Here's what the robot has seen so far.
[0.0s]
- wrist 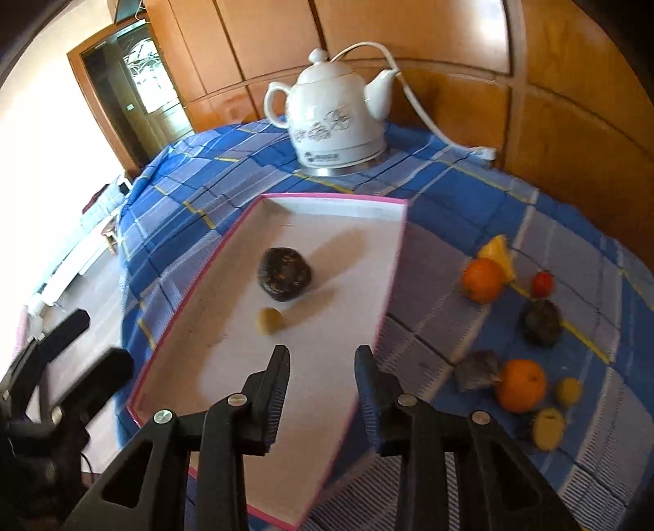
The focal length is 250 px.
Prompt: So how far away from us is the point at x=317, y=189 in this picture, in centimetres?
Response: 33.7

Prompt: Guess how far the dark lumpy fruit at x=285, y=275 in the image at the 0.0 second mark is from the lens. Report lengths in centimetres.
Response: 21.7

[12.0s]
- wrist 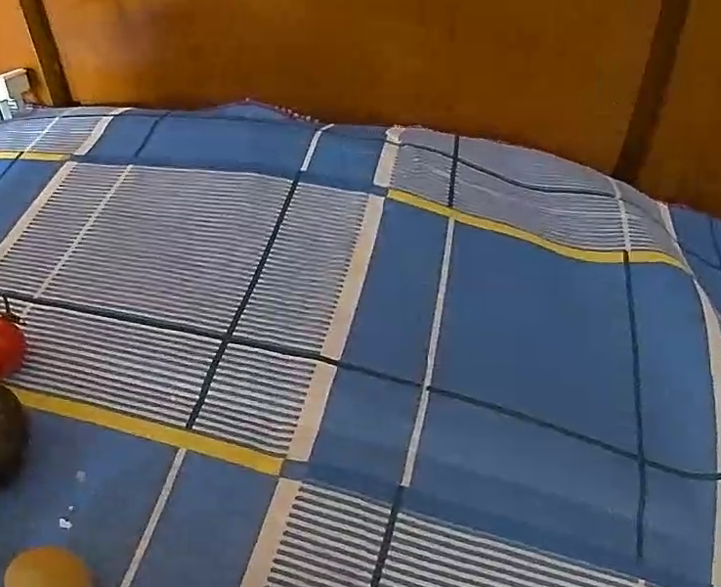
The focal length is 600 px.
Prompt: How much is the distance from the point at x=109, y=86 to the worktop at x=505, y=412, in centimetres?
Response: 33.2

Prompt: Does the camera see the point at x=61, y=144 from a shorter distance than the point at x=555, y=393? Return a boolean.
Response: false

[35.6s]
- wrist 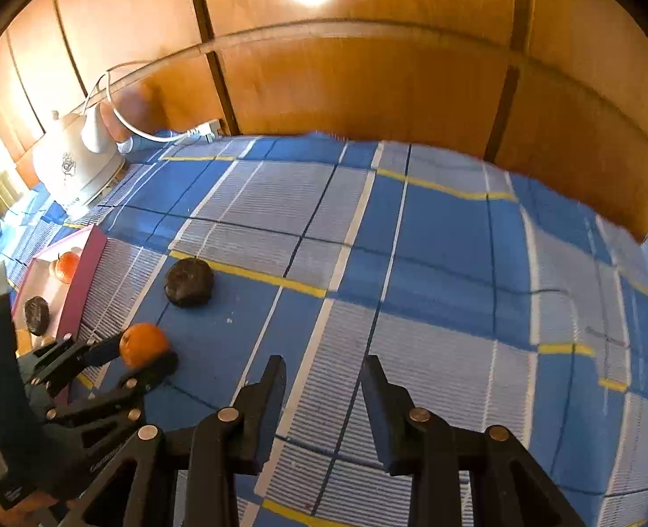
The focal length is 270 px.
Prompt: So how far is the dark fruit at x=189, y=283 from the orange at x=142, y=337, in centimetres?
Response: 5.8

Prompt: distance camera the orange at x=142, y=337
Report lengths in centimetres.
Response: 15.7

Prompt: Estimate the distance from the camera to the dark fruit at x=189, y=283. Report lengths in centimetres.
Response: 19.6

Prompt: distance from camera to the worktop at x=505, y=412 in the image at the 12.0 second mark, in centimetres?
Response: 22.0

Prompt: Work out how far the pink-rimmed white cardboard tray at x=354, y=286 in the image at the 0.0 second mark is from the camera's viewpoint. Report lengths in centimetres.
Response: 22.4

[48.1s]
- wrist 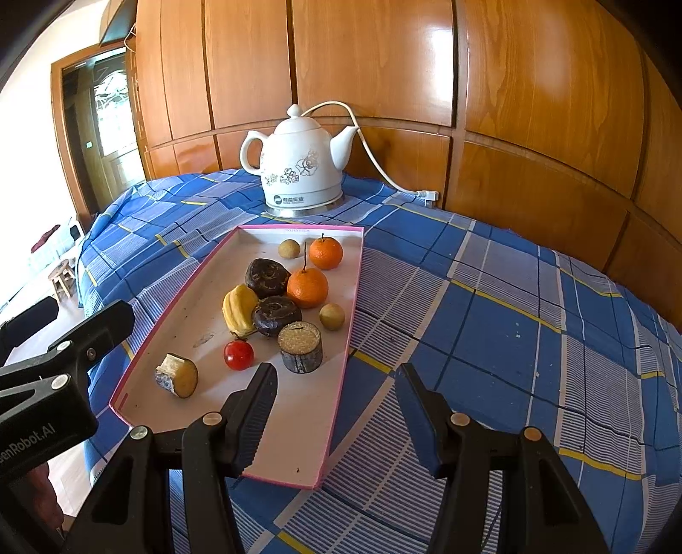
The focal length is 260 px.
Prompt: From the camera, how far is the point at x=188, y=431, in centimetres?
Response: 6.5

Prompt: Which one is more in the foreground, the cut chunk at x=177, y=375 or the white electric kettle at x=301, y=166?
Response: cut chunk

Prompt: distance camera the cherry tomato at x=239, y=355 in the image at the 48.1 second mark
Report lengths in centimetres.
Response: 19.9

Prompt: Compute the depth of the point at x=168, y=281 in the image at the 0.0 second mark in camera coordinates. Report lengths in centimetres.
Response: 27.5

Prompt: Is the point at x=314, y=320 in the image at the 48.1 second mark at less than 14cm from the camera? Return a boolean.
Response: false

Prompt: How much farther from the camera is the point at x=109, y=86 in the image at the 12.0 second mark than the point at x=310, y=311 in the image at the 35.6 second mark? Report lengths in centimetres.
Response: 18.3

